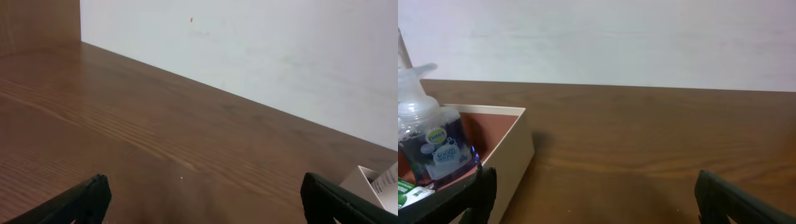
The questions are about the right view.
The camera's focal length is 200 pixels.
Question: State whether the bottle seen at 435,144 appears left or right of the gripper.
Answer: left

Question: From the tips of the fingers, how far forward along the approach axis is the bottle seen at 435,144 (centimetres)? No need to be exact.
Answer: 15

